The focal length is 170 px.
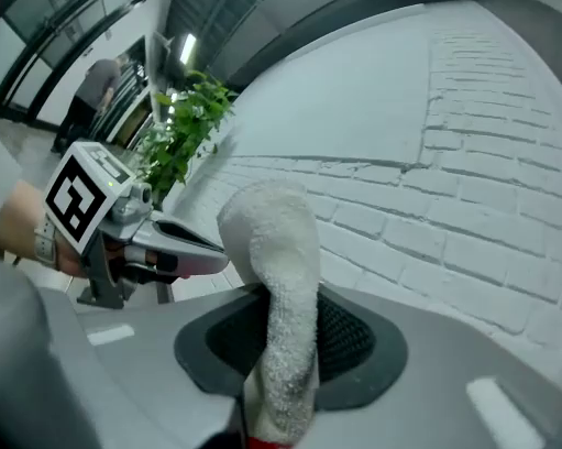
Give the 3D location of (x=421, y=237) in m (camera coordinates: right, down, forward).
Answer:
(0.254, 0.031, 0.245)

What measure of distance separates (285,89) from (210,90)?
56.9 centimetres

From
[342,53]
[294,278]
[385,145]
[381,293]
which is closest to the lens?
[294,278]

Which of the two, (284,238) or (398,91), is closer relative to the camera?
(284,238)

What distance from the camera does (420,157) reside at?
0.280m

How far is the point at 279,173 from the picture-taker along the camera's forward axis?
0.603 metres

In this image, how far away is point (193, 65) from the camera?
2.643 m

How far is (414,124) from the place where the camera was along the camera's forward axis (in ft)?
1.001

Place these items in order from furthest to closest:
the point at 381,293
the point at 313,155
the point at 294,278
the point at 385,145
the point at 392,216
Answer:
the point at 313,155
the point at 385,145
the point at 392,216
the point at 381,293
the point at 294,278

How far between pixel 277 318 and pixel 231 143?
4.497 feet

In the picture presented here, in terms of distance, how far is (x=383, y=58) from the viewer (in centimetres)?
46.4

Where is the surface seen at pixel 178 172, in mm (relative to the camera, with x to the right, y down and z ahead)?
(-807, -385, 1160)

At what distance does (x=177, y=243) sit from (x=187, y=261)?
20 mm

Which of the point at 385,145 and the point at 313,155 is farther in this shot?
the point at 313,155

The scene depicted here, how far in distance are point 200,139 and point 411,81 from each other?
1.315 meters

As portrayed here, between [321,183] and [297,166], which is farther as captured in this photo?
[297,166]

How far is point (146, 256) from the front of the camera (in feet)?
0.433

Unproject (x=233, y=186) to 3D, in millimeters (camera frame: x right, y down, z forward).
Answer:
(-244, -190, 824)

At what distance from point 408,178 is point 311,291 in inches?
13.87

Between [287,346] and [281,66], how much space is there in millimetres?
2668

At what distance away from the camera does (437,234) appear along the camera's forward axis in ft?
0.743

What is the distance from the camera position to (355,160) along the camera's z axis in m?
0.399

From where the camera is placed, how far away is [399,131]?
1.082 ft
